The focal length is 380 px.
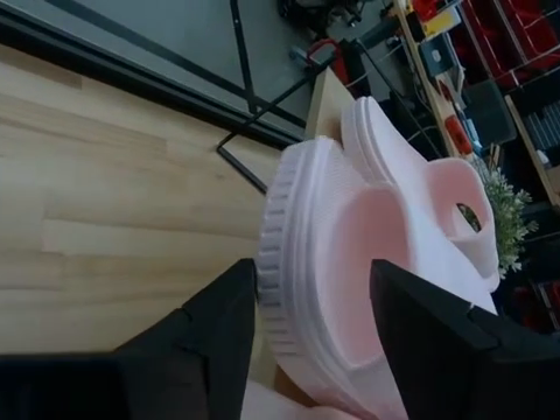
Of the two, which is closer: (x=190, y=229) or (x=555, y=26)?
(x=190, y=229)

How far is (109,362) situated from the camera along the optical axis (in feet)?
0.115

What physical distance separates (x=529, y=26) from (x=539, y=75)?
505 mm

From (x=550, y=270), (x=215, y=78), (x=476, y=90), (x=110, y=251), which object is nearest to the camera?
(x=110, y=251)

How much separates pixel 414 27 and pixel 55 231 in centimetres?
220.2

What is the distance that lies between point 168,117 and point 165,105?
12 mm

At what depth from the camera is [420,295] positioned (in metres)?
0.080

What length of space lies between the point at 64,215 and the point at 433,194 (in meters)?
0.299

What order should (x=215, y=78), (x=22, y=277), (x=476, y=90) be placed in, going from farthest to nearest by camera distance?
(x=476, y=90) > (x=215, y=78) > (x=22, y=277)

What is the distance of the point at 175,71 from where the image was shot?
1688 mm

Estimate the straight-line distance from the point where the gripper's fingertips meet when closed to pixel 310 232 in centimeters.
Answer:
1.4

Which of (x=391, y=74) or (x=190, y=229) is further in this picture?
(x=391, y=74)

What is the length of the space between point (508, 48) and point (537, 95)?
1.810ft

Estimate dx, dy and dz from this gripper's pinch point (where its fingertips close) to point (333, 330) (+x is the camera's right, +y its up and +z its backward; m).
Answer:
(0.006, -0.016, -0.003)

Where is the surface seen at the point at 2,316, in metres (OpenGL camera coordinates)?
(-0.163, -0.063, -0.219)

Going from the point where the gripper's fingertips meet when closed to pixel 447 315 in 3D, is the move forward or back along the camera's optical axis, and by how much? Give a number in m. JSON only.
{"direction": "back", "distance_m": 0.039}

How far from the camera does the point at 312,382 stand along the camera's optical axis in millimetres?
117

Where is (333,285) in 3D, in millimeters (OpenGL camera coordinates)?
(17, -24, -121)

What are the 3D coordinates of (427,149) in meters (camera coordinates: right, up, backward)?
(0.831, 0.338, -2.125)

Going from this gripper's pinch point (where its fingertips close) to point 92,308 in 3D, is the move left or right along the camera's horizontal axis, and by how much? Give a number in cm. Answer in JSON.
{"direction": "left", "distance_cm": 14.1}

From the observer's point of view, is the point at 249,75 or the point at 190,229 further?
the point at 249,75

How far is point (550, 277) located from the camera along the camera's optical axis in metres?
3.489

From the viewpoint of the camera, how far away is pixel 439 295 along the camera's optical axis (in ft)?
0.263

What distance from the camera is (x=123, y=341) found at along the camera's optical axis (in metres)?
0.274

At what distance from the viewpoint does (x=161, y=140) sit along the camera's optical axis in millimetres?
360

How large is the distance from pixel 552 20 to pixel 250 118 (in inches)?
176.06

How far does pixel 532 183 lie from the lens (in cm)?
367.4
